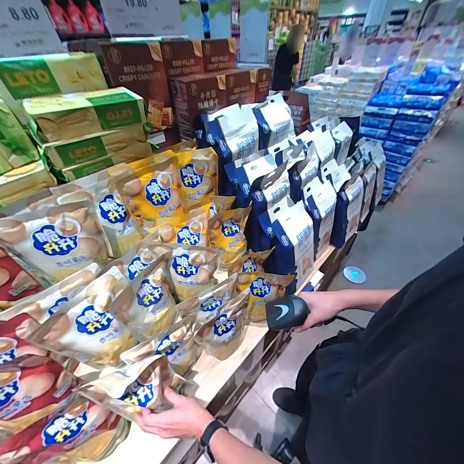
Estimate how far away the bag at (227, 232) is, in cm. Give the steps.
Endpoints: (233, 209), (226, 267)
True span ≈ 21.2 cm
Apparent span = √((233 - 226)² + (267 - 209)²) = 58 px
Focal length ≈ 210 px
Depth = focal length × true span / apparent span = 210 × 21.2 / 58 = 76.8 cm
